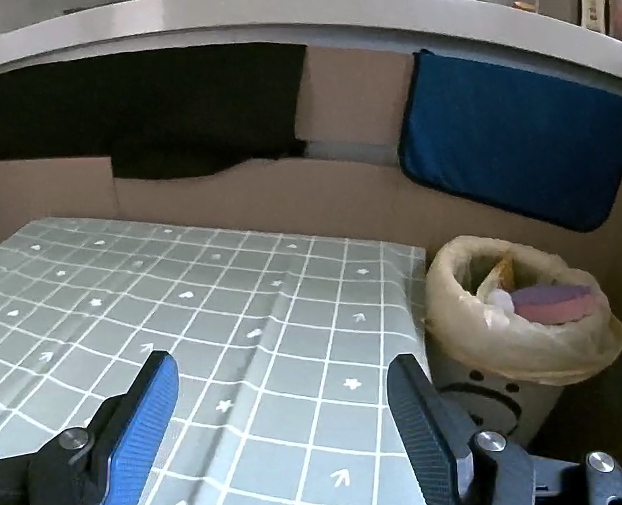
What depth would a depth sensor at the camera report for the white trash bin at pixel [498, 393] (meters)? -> 0.400 metres.
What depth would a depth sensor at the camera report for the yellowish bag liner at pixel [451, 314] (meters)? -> 0.412 metres.
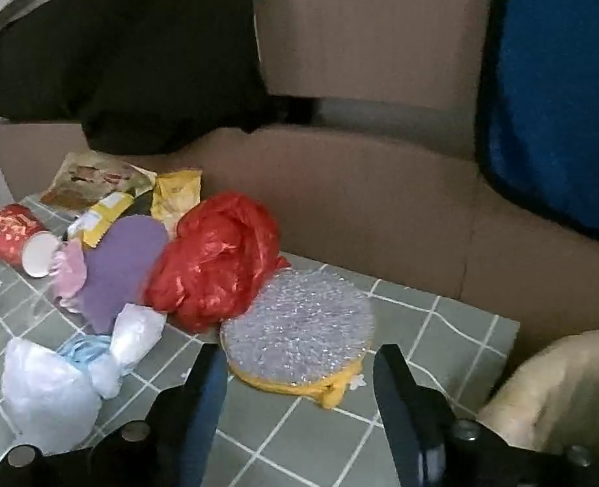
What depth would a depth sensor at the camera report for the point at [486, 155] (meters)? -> 0.204 metres.
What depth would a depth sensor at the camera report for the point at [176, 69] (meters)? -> 0.271 metres.
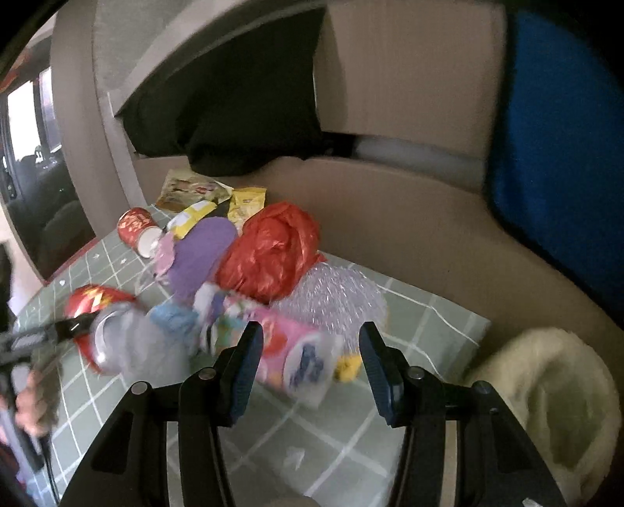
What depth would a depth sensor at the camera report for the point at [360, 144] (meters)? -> 0.198 metres.
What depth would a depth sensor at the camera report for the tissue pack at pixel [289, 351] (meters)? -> 0.154 metres.
